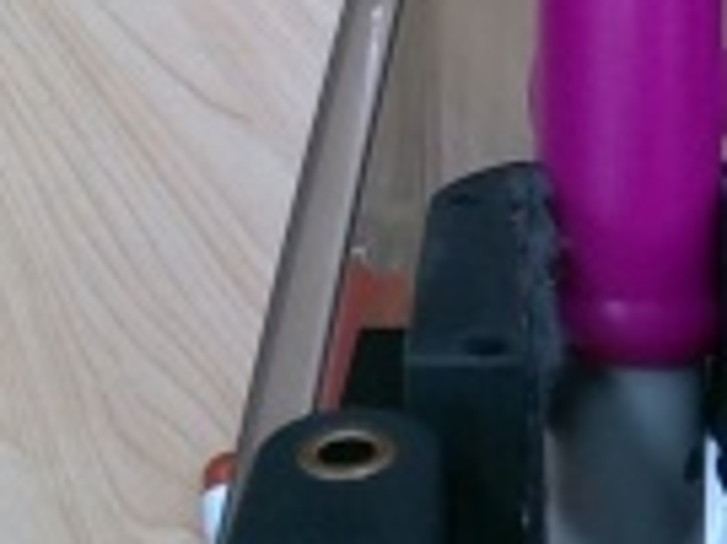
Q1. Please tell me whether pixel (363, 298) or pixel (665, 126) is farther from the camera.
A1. Pixel (363, 298)

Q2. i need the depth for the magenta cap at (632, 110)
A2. Around 9.4 cm

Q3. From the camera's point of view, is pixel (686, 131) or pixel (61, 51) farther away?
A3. Pixel (61, 51)

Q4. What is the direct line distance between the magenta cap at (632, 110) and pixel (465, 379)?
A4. Around 3.4 cm

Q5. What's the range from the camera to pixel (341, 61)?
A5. Around 20.7 cm

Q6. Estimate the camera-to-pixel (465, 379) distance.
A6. Around 7.1 cm

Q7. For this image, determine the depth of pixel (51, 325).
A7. Around 32.6 cm

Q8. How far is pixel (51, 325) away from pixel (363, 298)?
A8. Around 15.3 cm

